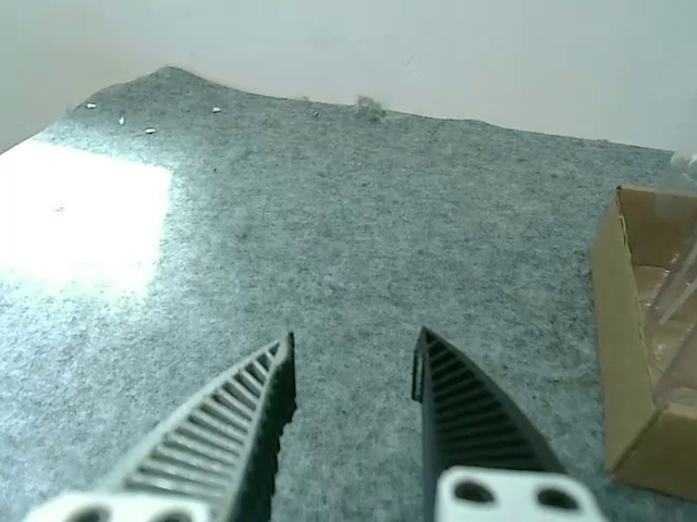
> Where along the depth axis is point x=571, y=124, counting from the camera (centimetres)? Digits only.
40.4
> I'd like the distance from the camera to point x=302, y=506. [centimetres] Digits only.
18.0
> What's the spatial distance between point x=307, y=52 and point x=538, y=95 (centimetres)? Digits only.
19.0
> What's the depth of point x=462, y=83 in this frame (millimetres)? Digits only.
401
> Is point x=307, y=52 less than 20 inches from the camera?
Yes.
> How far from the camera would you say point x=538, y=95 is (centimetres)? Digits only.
39.7
